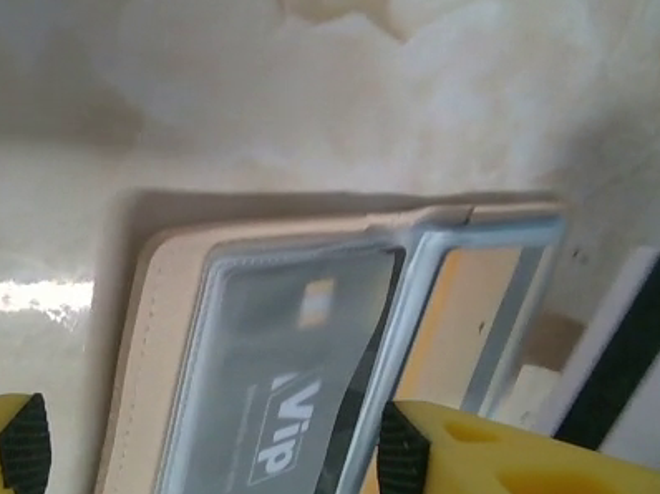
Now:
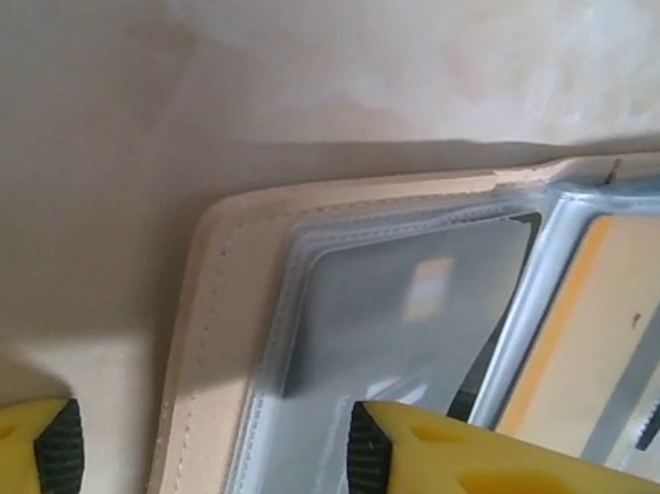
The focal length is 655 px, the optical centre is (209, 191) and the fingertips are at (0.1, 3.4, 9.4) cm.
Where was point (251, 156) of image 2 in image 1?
[182, 201]
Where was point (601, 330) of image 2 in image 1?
[457, 336]
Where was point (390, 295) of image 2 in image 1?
[286, 307]
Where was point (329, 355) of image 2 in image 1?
[240, 352]
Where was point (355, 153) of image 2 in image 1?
[261, 200]
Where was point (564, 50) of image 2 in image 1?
[420, 126]
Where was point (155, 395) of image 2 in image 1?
[107, 380]
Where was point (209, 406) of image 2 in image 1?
[149, 389]
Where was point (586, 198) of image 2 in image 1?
[441, 235]
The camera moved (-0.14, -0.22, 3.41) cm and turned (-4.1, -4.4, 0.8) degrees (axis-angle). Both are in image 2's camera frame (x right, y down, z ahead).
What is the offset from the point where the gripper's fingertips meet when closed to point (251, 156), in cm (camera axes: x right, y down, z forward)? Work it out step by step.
In image 1: (182, 201)
Lens distortion: small
Corrected for the turn = (182, 201) rotated by (4.1, 4.4, -0.8) degrees = (232, 154)
Shift in x = 232 - 251 = -19 px
Pixels from centre = 232 - 209 = 23 px
Depth = (focal length · move right - pixels from centre · move ahead) / shift = (655 · (-0.14) - 23 · 3.41) / (-19) = (-91.7 - 78.43) / (-19) = -170.13 / (-19) = 9.0 cm
Right of the camera = (x - centre x) · depth / focal length = (251 - 209) · 9.0 / 655 = 0.6 cm
Down from the camera = (y - centre y) · depth / focal length = (156 - 191) · 9.0 / 655 = -0.5 cm
From the fingertips = (right, down, depth) - fingertips = (0.6, -0.5, 9.0) - (0.1, 3.4, 9.4) = (0.5, -3.9, -0.4) cm
Would the fingertips close on that exact spot? no
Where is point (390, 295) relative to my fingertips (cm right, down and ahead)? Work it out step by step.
In image 1: (286, 307)
Lens distortion: small
Corrected for the turn = (286, 307) rotated by (4.1, 4.4, -0.8) degrees = (338, 259)
Shift in x = 338 - 390 = -52 px
Pixels from centre = 338 - 209 = 129 px
Depth = (focal length · move right - pixels from centre · move ahead) / shift = (655 · (-0.14) - 129 · 3.41) / (-52) = (-91.7 - 439.89) / (-52) = -531.59 / (-52) = 10.2 cm
Right of the camera = (x - centre x) · depth / focal length = (390 - 209) · 10.2 / 655 = 2.8 cm
Down from the camera = (y - centre y) · depth / focal length = (295 - 191) · 10.2 / 655 = 1.6 cm
From the fingertips = (right, down, depth) - fingertips = (2.8, 1.6, 10.2) - (0.1, 3.4, 9.4) = (2.7, -1.8, 0.8) cm
Would the fingertips close on that exact spot? no
